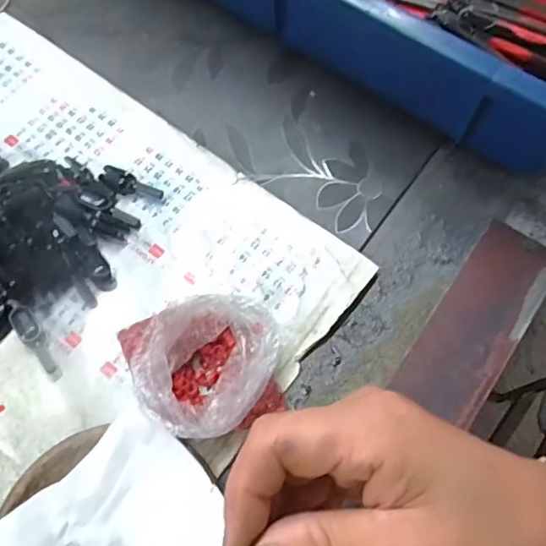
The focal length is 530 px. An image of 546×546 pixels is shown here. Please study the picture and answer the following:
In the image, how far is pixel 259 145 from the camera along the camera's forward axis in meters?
0.359

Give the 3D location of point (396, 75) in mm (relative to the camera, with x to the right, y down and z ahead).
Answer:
(77, -123, 334)

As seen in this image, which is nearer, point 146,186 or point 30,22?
point 146,186

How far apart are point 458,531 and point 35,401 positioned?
23.0cm

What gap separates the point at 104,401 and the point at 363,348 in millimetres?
149

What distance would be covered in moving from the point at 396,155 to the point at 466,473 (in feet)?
0.762

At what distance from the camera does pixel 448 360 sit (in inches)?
11.83

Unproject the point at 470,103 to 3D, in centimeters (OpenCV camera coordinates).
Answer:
(11.5, -9.9, 31.2)

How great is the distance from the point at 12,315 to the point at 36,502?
10.3cm

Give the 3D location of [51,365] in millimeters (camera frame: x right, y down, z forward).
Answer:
(-125, 52, 300)

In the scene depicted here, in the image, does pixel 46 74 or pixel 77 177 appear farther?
pixel 46 74

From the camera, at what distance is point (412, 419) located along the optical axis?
0.179 meters

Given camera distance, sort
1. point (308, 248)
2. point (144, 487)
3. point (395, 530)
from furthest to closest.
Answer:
point (308, 248) > point (144, 487) > point (395, 530)

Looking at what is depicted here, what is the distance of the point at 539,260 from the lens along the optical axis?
1.061ft

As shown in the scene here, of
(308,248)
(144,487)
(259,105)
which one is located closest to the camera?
(144,487)

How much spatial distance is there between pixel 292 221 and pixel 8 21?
27.0 centimetres

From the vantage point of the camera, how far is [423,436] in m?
0.177

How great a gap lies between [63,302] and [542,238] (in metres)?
0.294

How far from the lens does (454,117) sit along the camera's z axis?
0.334m

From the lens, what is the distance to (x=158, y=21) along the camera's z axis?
402mm

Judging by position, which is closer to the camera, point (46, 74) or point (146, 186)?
point (146, 186)

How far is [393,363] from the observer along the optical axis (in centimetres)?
30.2

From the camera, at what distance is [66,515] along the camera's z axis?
10.47 inches
